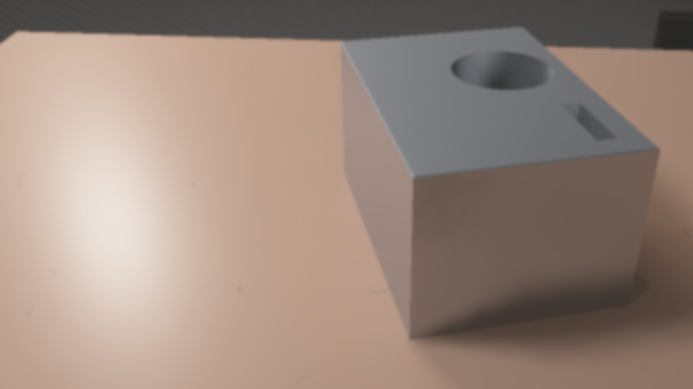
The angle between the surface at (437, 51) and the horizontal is 0 degrees.
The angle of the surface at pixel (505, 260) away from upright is 0 degrees.
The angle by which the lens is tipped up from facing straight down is 59 degrees.
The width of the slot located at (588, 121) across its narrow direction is 0.7 centimetres.
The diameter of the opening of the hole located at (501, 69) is 3.8 centimetres.
